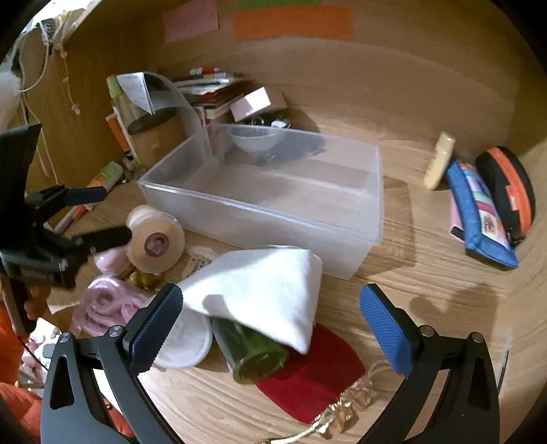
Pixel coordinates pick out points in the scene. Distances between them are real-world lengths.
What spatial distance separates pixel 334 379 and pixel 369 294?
9.1cm

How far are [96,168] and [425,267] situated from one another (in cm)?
60.0

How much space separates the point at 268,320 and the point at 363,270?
0.142 meters

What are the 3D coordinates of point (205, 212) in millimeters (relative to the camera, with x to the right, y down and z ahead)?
(-64, -15, 204)

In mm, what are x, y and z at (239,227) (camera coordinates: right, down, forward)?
(-29, 0, 200)

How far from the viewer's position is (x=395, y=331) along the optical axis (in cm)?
6.7

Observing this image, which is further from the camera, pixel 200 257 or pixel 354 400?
pixel 200 257

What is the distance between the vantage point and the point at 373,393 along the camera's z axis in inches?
4.81

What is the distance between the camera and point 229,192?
0.986 feet

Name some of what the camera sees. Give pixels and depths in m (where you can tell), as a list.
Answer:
- blue pouch (479, 212)
- small bowl (256, 140): 0.296 m
- black-orange case (509, 191)
- red pouch (318, 376): 0.131 m
- white cloth pouch (263, 290): 0.121 m
- cream tube (439, 161): 0.239 m

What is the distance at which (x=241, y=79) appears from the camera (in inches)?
11.77

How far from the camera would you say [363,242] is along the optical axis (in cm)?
14.4

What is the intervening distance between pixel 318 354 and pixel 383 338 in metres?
0.087

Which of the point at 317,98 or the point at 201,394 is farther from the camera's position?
the point at 317,98

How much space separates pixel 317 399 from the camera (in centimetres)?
11.9

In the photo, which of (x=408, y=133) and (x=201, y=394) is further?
(x=408, y=133)

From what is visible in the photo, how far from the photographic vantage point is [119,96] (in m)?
0.244

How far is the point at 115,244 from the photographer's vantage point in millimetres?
131
